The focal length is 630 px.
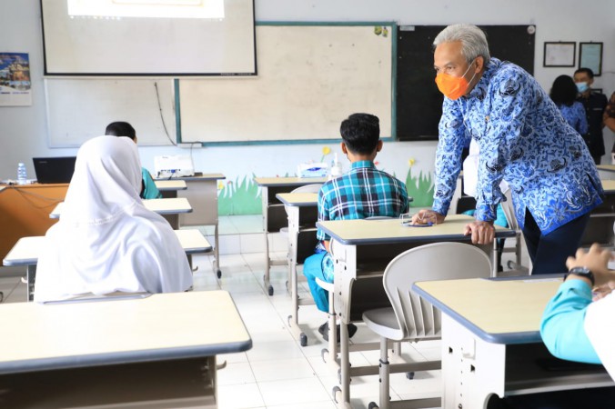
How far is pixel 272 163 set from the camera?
714cm

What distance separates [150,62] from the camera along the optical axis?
21.7ft

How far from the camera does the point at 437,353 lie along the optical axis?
338cm

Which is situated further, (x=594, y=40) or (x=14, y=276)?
(x=594, y=40)

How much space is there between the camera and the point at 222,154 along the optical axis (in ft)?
23.0

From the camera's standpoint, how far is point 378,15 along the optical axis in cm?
718

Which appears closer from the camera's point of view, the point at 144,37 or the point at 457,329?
the point at 457,329

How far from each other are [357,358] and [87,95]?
454 centimetres

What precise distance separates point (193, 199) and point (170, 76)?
1.97 meters

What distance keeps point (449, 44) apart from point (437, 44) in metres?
0.11

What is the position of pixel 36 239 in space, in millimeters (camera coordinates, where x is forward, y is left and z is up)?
(2990, 1281, -166)

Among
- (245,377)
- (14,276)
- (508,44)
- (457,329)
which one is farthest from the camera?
(508,44)

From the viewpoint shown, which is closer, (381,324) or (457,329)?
(457,329)

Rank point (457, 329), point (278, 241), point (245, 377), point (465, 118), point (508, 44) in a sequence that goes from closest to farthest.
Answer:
point (457, 329) < point (465, 118) < point (245, 377) < point (278, 241) < point (508, 44)

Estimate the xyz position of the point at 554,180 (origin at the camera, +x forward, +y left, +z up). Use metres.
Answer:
(2.19, -0.86, 0.08)

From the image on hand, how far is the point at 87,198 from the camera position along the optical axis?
2033 mm

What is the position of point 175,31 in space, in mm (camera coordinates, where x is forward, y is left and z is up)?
(6645, 1392, 1822)

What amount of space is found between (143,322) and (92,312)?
0.18 metres

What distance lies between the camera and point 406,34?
7.22 meters

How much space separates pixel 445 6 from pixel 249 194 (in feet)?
10.3

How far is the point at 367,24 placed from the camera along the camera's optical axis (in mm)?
7141

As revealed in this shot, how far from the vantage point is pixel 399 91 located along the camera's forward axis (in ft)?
23.9

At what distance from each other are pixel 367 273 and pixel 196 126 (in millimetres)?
4664
